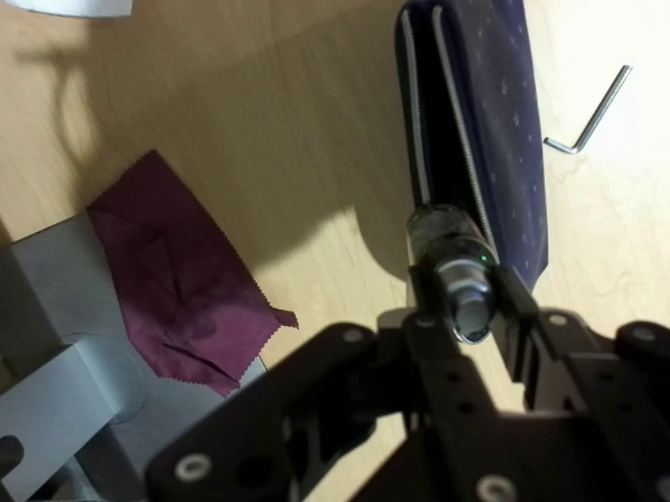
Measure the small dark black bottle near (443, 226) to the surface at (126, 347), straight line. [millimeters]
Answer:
About 314 mm apart.
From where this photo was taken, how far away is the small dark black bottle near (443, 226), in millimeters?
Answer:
I'd say 185 mm.
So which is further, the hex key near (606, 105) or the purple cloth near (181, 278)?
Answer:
The purple cloth is farther.
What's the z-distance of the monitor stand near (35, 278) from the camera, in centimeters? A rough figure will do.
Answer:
Roughly 41 cm from the viewpoint.
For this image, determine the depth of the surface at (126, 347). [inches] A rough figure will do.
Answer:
It's 16 in away.
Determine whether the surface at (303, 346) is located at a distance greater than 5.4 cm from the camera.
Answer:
yep
